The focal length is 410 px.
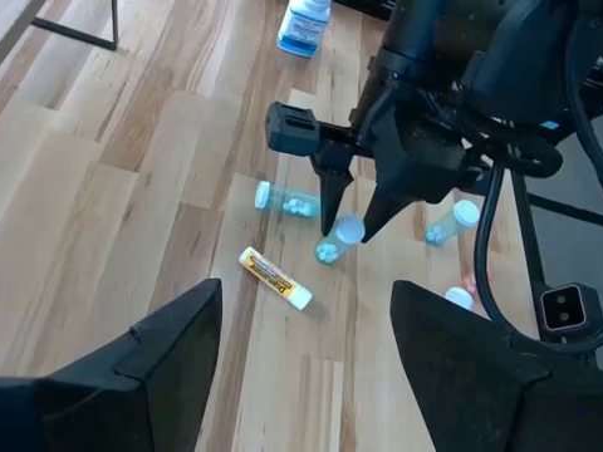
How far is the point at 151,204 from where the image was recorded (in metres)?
0.370

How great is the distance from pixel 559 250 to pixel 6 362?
1.986 meters

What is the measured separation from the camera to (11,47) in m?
0.236

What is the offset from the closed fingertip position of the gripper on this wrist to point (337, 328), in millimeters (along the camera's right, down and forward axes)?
(29, 75, 269)

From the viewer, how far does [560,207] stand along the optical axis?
75.00 inches

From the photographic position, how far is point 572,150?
7.028 feet

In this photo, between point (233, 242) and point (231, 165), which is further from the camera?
point (231, 165)

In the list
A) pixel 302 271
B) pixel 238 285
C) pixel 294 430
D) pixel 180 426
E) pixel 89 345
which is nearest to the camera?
pixel 180 426

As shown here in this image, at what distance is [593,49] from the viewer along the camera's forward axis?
0.215 meters

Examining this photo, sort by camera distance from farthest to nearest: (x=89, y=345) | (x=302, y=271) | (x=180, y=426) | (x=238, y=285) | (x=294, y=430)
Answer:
(x=302, y=271)
(x=238, y=285)
(x=294, y=430)
(x=89, y=345)
(x=180, y=426)

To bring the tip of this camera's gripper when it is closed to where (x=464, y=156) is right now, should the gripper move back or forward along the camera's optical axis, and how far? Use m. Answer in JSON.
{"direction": "forward", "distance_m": 0.169}

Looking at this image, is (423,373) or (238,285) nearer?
(423,373)

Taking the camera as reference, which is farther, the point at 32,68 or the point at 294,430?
the point at 32,68

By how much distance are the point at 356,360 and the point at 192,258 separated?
0.175m

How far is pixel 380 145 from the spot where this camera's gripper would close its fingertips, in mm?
193

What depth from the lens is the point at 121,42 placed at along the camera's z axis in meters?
0.442

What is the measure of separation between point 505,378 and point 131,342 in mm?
61

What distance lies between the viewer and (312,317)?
0.375 metres

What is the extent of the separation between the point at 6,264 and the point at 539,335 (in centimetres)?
52.4

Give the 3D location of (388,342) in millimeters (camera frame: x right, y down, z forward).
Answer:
(82, 111, 391)

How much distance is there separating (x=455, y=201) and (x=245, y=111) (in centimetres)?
27.2

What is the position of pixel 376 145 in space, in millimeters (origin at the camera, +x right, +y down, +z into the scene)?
(51, -56, 284)

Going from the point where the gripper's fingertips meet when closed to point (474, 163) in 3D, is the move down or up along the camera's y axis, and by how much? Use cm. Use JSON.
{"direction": "up", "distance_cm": 6.2}

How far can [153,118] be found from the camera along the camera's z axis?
411 millimetres

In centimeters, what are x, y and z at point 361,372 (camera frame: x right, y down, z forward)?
(5.3, 13.2, 36.8)

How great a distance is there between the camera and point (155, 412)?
2.35 inches

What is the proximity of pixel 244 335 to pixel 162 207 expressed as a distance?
0.140 metres
